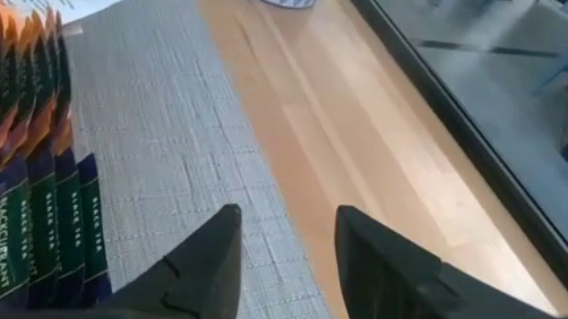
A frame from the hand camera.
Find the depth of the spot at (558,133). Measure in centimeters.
263.8 centimeters from the camera.
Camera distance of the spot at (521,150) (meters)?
The depth is 2.353 meters.
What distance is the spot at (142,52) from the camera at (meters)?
Close to 0.330 meters.
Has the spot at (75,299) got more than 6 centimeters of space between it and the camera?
yes
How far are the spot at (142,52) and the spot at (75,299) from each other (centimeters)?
Looks like 23.1 centimeters.
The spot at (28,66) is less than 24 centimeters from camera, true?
yes
